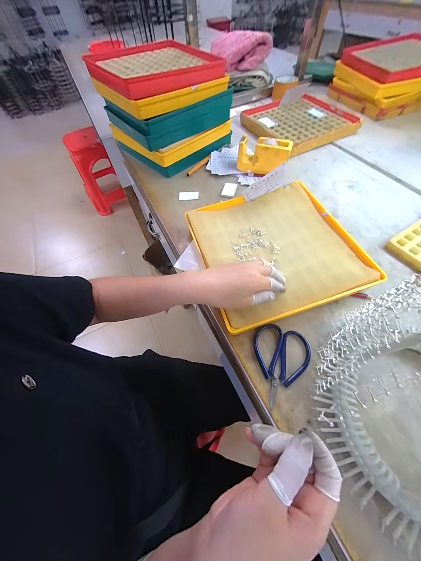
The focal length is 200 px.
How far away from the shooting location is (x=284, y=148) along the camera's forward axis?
1.597 ft

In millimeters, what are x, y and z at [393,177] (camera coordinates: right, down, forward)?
(480, -272, 531)

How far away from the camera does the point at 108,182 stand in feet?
5.498

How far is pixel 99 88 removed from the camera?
511 mm

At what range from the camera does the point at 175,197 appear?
20.67 inches

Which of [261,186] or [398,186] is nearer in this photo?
[261,186]

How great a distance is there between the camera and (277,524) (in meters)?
0.143

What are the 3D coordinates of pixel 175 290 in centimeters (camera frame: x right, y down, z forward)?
(-4.9, 1.4, 27.8)

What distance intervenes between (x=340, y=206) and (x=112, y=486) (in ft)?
2.190

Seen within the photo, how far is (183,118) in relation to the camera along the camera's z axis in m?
0.483

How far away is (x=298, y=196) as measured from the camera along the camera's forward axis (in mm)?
427

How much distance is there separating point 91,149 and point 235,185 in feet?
4.152

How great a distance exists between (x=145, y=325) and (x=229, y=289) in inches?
39.27

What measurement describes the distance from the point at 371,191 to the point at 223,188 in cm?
36.8

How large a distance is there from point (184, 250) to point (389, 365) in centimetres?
39.2

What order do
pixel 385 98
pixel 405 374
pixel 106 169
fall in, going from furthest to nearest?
1. pixel 106 169
2. pixel 385 98
3. pixel 405 374

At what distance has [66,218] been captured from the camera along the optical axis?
1.618 m

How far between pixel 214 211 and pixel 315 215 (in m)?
0.204

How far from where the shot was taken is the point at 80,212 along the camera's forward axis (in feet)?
5.187

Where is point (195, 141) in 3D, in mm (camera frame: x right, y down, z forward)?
(-42, -383, 539)

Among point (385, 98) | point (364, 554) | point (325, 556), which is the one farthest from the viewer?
point (385, 98)

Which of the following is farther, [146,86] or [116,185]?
[116,185]

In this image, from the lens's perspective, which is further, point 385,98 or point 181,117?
point 385,98
